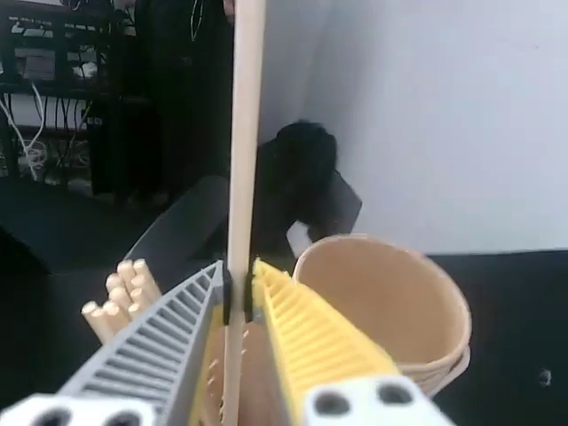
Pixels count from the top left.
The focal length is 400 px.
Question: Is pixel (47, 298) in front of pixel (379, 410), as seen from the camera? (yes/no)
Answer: no

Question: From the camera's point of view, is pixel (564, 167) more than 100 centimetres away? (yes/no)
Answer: no

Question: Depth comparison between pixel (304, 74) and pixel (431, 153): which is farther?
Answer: Pixel (304, 74) sits farther back.

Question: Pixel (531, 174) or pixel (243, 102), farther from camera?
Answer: Pixel (531, 174) is the farther one.

